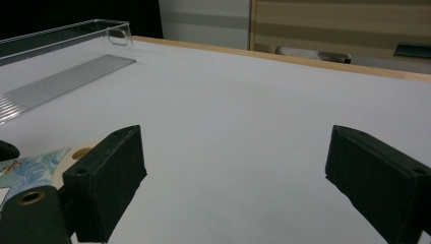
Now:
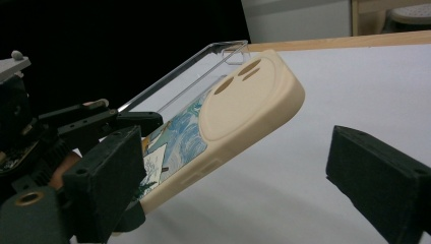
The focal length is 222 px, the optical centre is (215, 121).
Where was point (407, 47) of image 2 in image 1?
[252, 58]
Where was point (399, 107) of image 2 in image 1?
[229, 93]
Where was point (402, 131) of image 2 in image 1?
[223, 108]
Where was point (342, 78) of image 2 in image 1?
[202, 71]
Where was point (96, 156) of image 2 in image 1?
on the gripper
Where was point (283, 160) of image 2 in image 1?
[128, 123]
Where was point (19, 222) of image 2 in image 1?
on the gripper
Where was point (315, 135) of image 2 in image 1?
[163, 107]
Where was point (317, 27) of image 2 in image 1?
[224, 46]
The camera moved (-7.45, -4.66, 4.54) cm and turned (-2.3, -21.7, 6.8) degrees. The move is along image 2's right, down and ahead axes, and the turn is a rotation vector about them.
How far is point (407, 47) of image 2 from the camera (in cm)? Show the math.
Match in image 1: (252, 58)
Lens distortion: small
Without the rotation = (252, 58) rotated by (2.3, 21.7, -6.8) degrees = (340, 28)
Shift in x = 340 - 407 = -67 px
Pixels from centre = 340 - 215 = 125 px
Depth = (focal length × move right - pixels from centre × move ahead) / shift = (222 × (-7.45) - 125 × 4.54) / (-67) = (-1653.9 - 567.5) / (-67) = -2221.4 / (-67) = 33.2 cm
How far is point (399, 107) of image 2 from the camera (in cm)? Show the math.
Match in image 1: (229, 93)
Lens distortion: small
Without the rotation = (229, 93) rotated by (2.3, 21.7, -6.8) degrees = (316, 73)
Shift in x = 316 - 399 = -83 px
Pixels from centre = 316 - 215 = 101 px
Depth = (focal length × move right - pixels from centre × move ahead) / shift = (222 × (-7.45) - 101 × 4.54) / (-83) = (-1653.9 - 458.54) / (-83) = -2112.44 / (-83) = 25.5 cm
